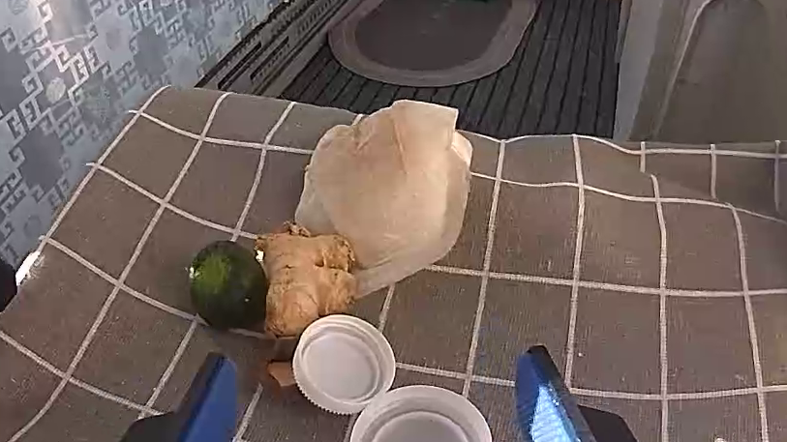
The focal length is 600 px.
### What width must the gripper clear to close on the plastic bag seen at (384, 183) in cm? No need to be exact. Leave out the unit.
6

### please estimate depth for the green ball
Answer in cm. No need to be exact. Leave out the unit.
19

